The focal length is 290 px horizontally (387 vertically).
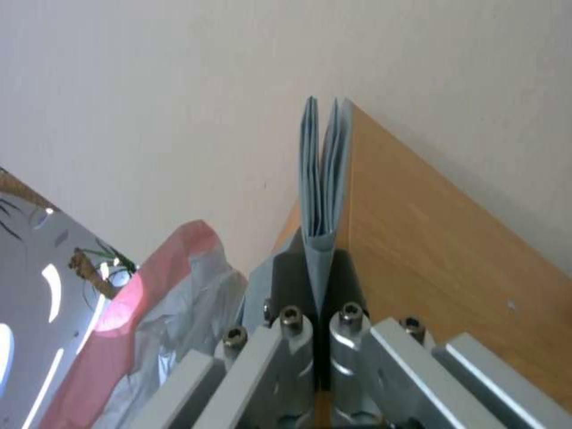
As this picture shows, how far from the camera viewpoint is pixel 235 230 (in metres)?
0.50

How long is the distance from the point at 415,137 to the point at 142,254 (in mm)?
518

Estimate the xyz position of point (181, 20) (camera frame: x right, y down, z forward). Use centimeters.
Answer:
(-14.4, -20.3, 39.7)

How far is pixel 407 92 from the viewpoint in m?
0.38

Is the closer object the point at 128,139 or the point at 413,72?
the point at 413,72

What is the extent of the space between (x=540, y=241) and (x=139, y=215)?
25.83 inches

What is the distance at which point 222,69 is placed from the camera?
411mm

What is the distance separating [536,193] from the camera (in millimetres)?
397

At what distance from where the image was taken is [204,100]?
433 millimetres

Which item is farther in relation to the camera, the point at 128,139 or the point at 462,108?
the point at 128,139

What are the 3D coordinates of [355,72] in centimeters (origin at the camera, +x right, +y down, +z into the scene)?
(9.2, -14.2, 38.1)

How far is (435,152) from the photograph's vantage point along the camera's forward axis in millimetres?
397

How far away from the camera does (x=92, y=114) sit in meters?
0.48

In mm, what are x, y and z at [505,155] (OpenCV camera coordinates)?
(297, -61, 386)

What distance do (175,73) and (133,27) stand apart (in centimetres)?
7.3

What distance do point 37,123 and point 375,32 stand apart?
573 millimetres

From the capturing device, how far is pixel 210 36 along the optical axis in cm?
39.8

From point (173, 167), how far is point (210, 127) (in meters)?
0.09

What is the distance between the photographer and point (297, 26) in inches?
14.72

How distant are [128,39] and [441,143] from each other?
45.9 centimetres
